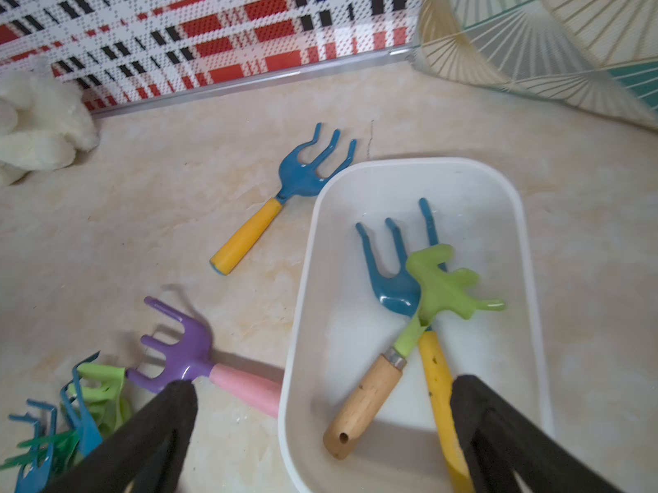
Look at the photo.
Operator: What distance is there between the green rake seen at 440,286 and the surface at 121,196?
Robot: 18.5 in
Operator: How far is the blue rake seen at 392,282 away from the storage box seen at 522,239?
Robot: 4.1 in
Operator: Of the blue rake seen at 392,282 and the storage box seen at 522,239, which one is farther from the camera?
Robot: the blue rake
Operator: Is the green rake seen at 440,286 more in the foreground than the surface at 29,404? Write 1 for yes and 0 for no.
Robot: 1
